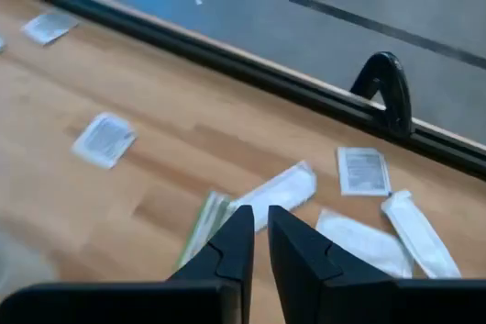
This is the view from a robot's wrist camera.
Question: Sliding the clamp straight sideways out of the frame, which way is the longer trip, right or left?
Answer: Left.

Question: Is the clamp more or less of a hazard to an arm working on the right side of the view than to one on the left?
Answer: More.

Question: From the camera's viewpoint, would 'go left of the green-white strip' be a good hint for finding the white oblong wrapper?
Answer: No.

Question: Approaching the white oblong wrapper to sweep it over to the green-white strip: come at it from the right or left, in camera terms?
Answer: Right.

